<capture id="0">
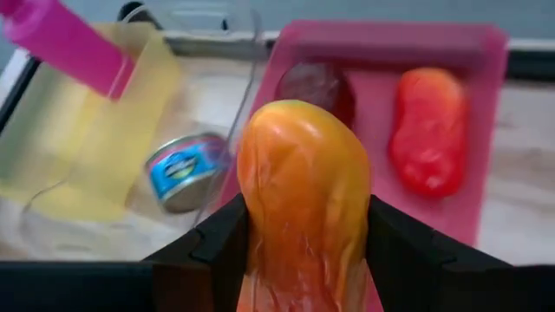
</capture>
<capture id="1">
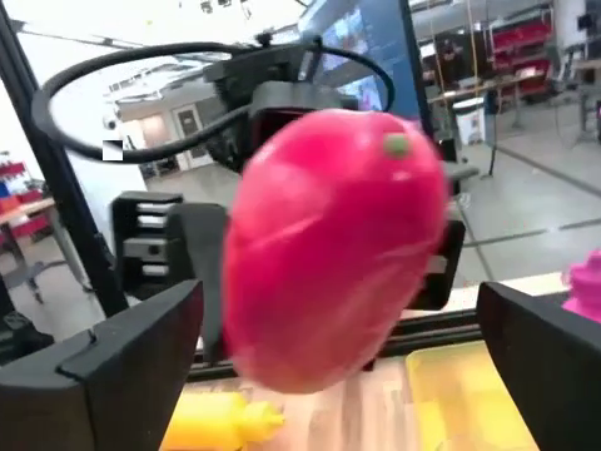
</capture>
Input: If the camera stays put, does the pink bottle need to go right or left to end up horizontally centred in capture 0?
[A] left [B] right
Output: B
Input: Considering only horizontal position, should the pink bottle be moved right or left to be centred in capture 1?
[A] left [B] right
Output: A
